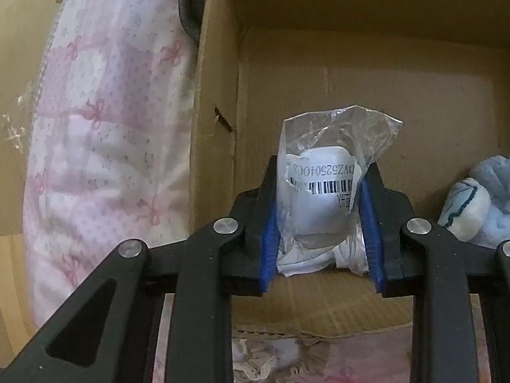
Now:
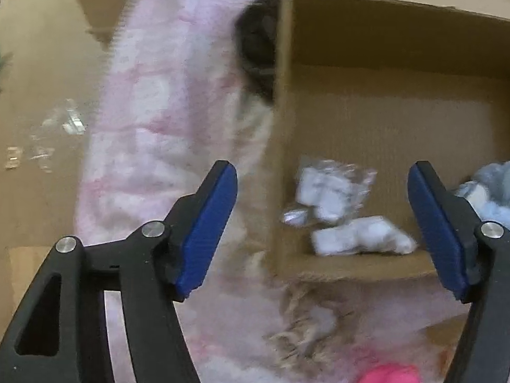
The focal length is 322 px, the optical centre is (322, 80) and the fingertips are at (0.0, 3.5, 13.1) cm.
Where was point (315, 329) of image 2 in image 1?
[274, 360]
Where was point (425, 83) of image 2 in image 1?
[415, 52]
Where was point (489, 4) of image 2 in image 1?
out of view
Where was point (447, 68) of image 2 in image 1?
[442, 34]
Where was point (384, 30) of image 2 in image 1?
out of view
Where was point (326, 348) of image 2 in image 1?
[289, 382]
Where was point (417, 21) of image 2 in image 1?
out of view
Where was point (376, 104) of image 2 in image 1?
[354, 78]
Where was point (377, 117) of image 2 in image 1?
[355, 94]
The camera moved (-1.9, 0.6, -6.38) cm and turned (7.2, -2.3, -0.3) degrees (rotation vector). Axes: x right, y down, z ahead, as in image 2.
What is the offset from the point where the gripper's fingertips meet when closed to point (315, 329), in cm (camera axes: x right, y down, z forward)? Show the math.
Same point in image 1: (274, 360)
Lens distortion: too large to triangulate
Depth by eye ≈ 18.3 cm
Right of the camera ≈ -0.5 cm
Down from the camera ≈ 18.2 cm
Offset = (right, down, depth) − fingertips = (-0.5, 18.2, 18.3) − (0.0, 3.5, 13.1) = (-0.5, 14.7, 5.2) cm
Between the fingers? no
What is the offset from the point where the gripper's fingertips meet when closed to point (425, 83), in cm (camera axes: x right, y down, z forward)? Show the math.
Same point in image 1: (415, 52)
Lens distortion: too large to triangulate
Depth by eye ≈ 31.2 cm
Right of the camera ≈ 10.4 cm
Down from the camera ≈ 0.3 cm
Offset = (right, down, depth) − fingertips = (10.4, 0.3, 31.2) − (0.0, 3.5, 13.1) = (10.4, -3.2, 18.1) cm
Between the fingers? no
